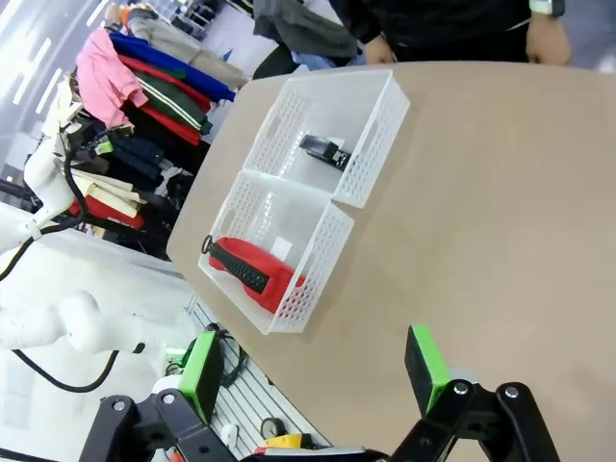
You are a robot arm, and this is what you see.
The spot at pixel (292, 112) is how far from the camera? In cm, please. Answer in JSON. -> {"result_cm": 70.3}
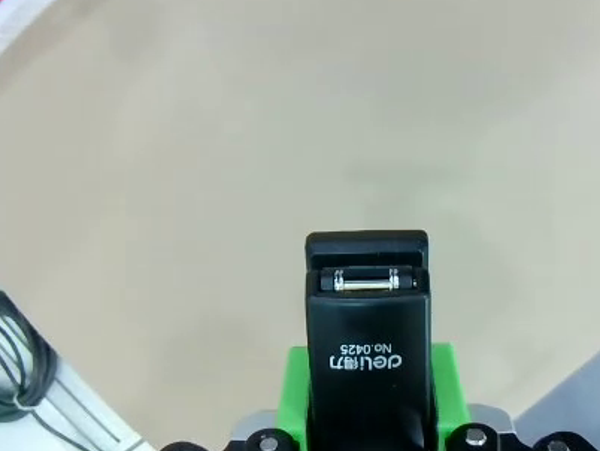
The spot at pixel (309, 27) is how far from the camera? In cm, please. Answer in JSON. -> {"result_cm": 36.1}
